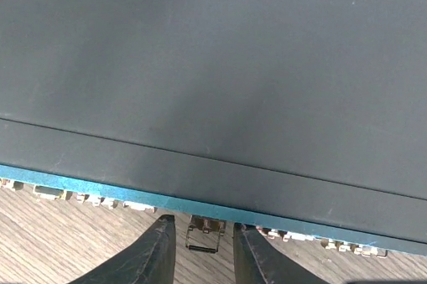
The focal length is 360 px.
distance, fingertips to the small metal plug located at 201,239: 0.3 in.
